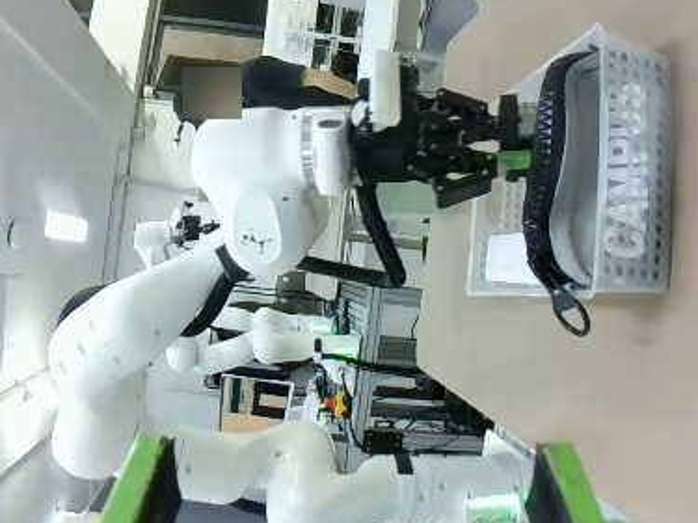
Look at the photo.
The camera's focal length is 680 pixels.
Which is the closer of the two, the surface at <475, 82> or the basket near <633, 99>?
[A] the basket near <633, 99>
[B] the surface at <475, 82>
A
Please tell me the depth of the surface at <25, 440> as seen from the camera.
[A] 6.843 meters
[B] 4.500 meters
B
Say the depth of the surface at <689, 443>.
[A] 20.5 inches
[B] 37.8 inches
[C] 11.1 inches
A
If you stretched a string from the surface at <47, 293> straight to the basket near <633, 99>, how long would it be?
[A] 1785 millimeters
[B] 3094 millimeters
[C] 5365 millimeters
C
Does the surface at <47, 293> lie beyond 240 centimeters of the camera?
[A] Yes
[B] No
A
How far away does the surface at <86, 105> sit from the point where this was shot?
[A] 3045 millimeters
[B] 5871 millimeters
B
